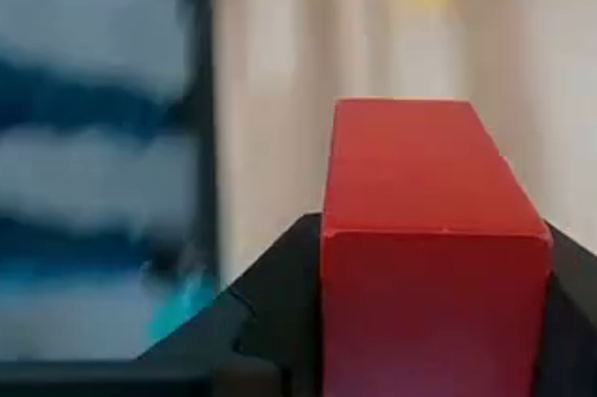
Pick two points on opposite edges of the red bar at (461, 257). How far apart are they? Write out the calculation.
True span ≈ 2.9 cm
Edge pixels: (320, 254), (550, 259)
Apparent span = √((550 - 320)² + (259 - 254)²) = 230 px
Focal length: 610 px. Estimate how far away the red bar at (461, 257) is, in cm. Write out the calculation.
Distance = focal length × true span / apparent span = 610 × 2.9 / 230 = 7.7 cm
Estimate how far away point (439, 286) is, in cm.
7.8
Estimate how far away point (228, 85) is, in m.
0.366
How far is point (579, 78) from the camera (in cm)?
28.9
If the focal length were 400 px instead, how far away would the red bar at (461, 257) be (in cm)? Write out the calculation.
Distance = focal length × true span / apparent span = 400 × 2.9 / 230 = 5.0 cm
